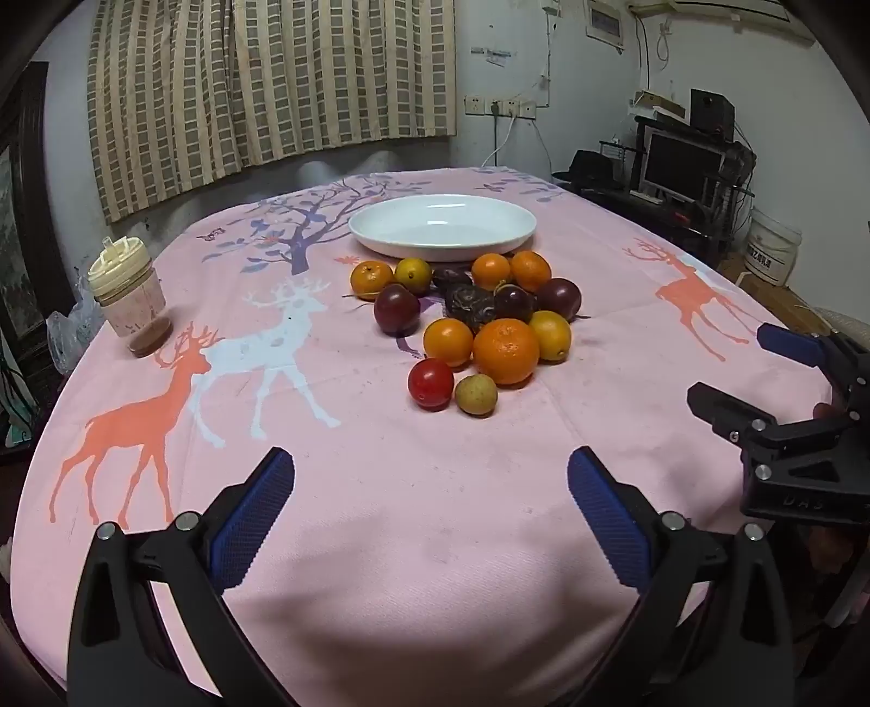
How far does the white plate at 430,227 lie from the point of view of this shot? 0.474 meters.
Jaw opening for the tomato at 430,379? 0.028 meters.
Depth-wise, which is further back, the monitor at 678,163 or the tomato at 430,379? The monitor.
